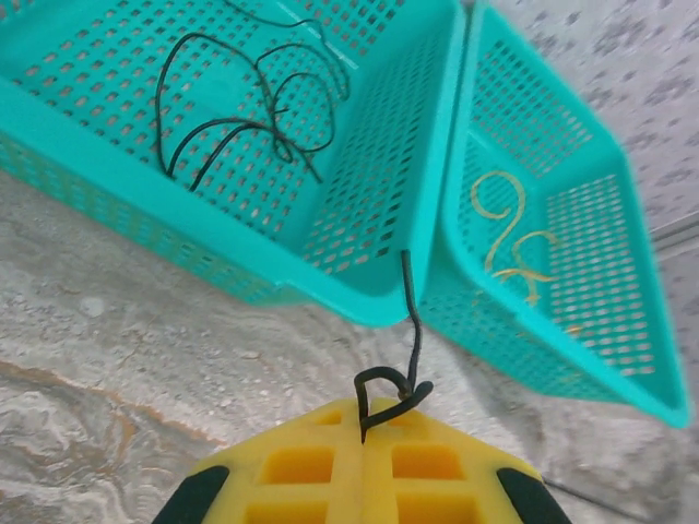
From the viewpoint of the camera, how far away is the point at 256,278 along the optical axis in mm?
155

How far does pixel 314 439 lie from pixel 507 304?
0.600ft

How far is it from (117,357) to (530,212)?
466mm

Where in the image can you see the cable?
(416, 347)

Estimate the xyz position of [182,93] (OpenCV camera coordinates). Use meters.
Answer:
(-0.117, -0.115, 0.289)

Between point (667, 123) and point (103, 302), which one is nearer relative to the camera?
point (103, 302)

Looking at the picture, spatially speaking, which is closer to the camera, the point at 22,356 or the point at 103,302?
the point at 22,356

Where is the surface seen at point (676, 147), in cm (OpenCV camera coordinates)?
(45.2, -16.1, 59.5)

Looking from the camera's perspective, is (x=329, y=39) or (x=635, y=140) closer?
(x=329, y=39)

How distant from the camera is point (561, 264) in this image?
0.462m

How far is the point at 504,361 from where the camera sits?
342 mm

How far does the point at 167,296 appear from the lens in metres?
0.233

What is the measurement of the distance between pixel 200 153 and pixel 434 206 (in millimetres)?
157

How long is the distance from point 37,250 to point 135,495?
0.124 m

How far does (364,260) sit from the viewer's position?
0.732 ft

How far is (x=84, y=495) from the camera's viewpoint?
18.0 cm

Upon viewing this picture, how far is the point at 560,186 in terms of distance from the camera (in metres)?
0.529

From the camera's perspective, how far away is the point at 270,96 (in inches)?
13.18
